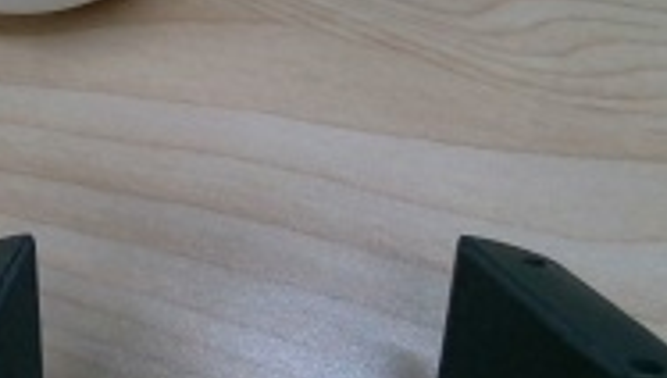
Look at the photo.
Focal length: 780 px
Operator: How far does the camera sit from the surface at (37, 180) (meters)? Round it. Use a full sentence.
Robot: The surface at (37, 180) sits 0.12 m from the camera.
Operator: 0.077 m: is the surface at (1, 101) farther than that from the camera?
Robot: Yes.
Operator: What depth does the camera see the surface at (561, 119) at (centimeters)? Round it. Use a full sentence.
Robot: Looking through the camera, the surface at (561, 119) is about 15 cm away.
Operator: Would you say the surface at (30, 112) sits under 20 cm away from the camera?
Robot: Yes.
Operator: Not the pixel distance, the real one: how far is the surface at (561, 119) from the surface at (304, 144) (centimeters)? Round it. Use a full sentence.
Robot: The distance separating the surface at (561, 119) and the surface at (304, 144) is roughly 5 cm.
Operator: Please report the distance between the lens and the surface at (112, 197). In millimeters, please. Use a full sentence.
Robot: The surface at (112, 197) has a depth from the camera of 124 mm.
